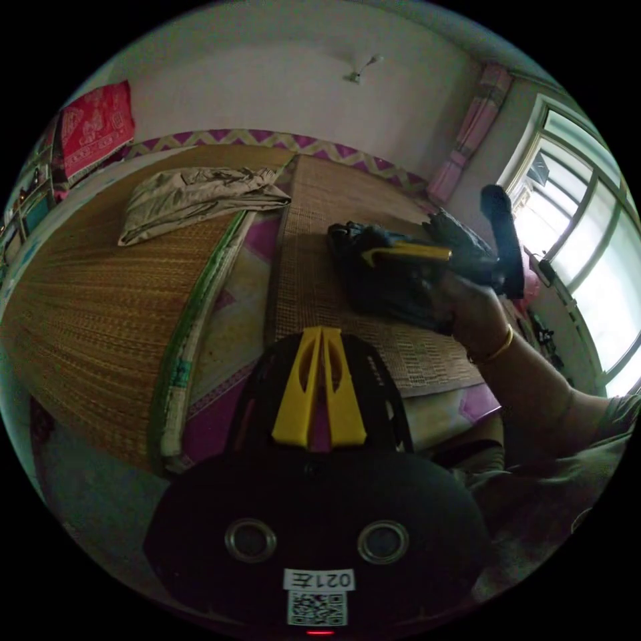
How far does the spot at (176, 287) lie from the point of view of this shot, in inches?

9.5 inches

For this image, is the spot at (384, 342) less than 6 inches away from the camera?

no

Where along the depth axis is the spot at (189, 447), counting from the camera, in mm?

156 millimeters

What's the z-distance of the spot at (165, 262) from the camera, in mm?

259 millimeters

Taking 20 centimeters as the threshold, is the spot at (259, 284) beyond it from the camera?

yes

